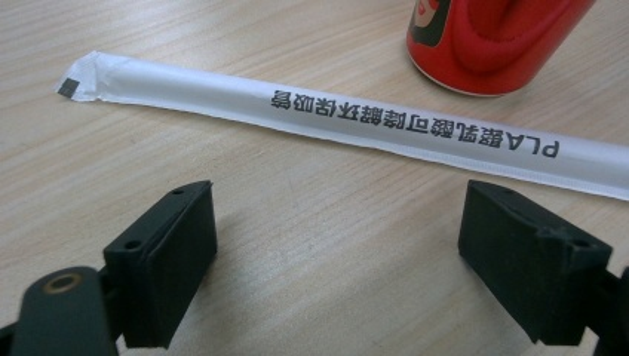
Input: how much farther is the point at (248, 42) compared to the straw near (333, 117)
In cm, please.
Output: 3 centimetres
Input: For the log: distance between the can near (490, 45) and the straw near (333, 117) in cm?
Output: 6 centimetres
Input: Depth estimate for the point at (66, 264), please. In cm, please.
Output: 10 centimetres
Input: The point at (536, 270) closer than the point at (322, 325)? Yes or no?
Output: yes
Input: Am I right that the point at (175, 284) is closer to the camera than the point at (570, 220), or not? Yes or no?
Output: yes
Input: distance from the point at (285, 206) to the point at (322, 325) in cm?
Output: 4 centimetres
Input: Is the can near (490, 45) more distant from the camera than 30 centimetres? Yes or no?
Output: no
